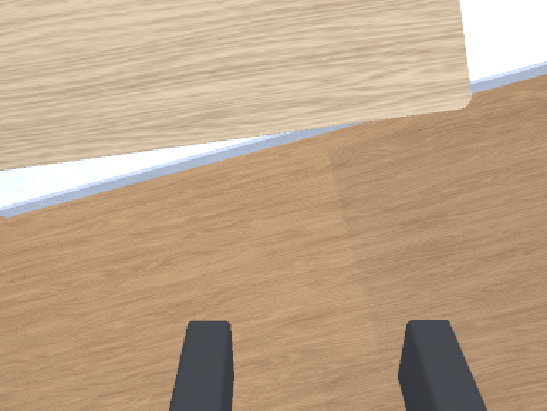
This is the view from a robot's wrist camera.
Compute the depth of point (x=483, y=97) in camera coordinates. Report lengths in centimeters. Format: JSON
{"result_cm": 102.7}
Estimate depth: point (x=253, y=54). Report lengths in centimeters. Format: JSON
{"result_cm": 38.9}
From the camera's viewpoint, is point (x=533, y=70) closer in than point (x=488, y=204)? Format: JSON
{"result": true}
